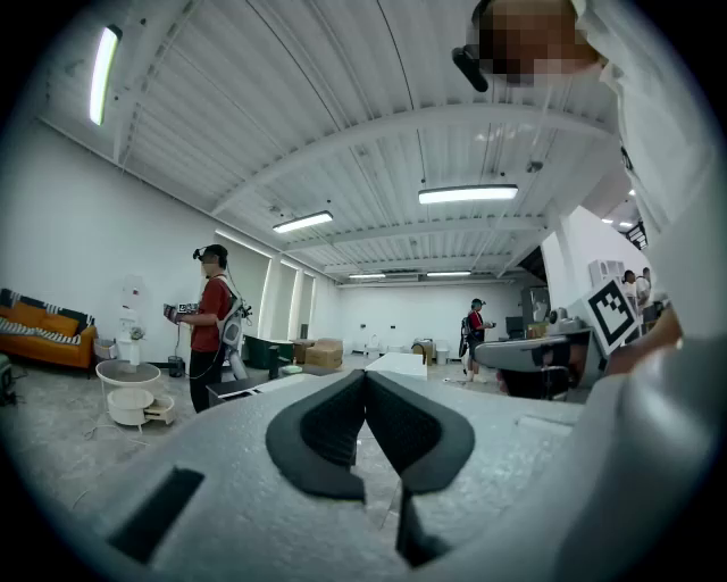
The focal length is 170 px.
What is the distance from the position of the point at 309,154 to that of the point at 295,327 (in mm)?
4324

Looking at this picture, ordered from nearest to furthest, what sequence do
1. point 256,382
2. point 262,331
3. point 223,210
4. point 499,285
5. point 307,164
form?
point 256,382, point 307,164, point 223,210, point 262,331, point 499,285

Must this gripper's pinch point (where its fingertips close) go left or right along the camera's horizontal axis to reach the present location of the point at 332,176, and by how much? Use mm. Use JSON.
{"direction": "left", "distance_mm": 424}

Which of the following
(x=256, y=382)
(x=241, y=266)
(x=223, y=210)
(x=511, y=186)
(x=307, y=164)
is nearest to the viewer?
(x=256, y=382)

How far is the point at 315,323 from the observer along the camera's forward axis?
5.426 metres

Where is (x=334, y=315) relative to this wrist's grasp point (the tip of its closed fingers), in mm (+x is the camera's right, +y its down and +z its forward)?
(-960, 873, 5315)

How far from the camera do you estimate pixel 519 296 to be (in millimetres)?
4291

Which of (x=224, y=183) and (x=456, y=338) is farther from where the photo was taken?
(x=456, y=338)

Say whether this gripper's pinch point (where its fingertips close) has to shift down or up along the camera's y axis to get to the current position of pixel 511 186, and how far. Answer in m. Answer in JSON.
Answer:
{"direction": "up", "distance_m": 1.155}

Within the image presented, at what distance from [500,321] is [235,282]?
706.9 centimetres

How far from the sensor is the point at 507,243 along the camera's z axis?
124.16 inches

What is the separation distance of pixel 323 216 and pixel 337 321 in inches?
147.47

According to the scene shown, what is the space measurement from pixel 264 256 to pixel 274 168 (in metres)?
2.653

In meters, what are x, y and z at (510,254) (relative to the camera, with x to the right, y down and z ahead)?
(3.750, -0.838, 3.566)

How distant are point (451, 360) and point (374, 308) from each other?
293.6cm

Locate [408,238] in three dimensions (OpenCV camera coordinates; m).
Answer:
(0.924, -1.017, 3.443)

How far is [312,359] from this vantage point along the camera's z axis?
360.0cm

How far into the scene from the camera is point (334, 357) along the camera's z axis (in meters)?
3.764

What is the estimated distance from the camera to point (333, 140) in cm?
135.5

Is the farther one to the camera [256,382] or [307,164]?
[307,164]

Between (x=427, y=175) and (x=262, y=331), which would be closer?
(x=427, y=175)

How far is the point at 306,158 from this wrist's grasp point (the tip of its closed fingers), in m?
2.081

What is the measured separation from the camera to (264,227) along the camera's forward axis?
128.93 inches

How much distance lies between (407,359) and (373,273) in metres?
2.901

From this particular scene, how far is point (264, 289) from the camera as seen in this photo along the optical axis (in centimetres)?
385.0

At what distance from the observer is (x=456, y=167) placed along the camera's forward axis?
1.667 meters

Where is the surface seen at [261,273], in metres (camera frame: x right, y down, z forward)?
(-2.471, -0.323, 3.782)
